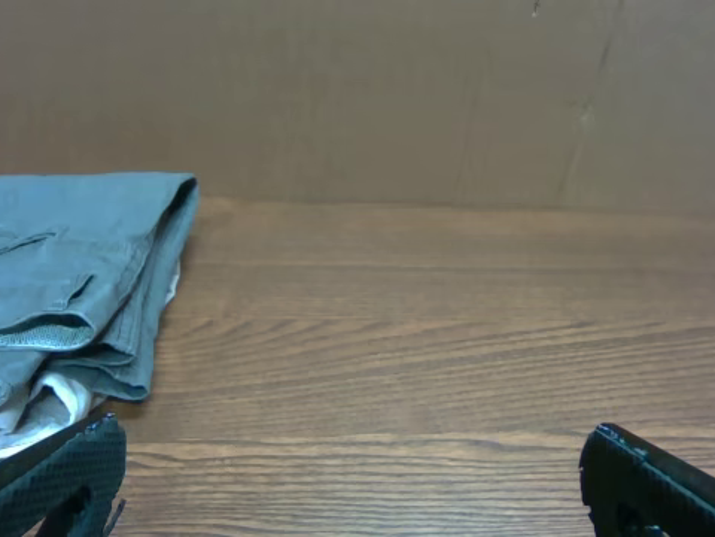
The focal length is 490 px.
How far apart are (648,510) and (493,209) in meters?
0.588

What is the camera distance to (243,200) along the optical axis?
598mm

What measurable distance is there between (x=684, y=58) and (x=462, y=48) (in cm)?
26.9

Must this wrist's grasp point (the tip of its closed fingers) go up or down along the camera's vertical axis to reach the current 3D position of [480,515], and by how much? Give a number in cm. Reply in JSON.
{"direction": "down", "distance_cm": 10.1}

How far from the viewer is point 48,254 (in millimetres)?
303

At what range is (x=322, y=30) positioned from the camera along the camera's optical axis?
1.659 feet

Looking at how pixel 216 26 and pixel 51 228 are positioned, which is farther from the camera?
pixel 216 26

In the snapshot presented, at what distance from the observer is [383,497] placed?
267mm

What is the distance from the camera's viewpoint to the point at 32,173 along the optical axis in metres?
0.559

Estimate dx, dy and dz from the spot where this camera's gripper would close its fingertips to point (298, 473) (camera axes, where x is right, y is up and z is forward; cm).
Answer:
(-3.3, -8.3, 18.1)

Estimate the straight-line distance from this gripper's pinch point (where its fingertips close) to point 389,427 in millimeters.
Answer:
227

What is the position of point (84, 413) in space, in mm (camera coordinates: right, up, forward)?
(-152, -81, 267)

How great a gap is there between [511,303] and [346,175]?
26.3 centimetres

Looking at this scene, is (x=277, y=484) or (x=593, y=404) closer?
(x=277, y=484)

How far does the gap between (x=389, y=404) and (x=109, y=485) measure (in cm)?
25.2

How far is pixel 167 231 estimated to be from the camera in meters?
0.386

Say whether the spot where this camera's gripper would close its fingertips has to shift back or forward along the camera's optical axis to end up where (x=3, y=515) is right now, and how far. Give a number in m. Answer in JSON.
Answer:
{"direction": "back", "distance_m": 0.031}

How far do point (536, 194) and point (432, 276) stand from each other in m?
0.254

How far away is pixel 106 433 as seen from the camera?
0.089m

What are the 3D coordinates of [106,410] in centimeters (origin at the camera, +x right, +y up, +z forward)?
(-15.7, -8.9, 30.1)

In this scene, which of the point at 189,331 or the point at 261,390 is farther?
the point at 189,331

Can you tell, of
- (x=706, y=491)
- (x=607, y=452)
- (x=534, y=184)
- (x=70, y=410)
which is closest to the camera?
(x=706, y=491)

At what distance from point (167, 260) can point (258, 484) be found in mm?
189

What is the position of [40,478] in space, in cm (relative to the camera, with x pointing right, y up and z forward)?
(-4.7, -3.1, 7.1)

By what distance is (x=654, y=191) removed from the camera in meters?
0.657

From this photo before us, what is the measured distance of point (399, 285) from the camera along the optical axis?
0.458 m

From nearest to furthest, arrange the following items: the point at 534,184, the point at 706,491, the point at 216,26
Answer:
the point at 706,491
the point at 216,26
the point at 534,184
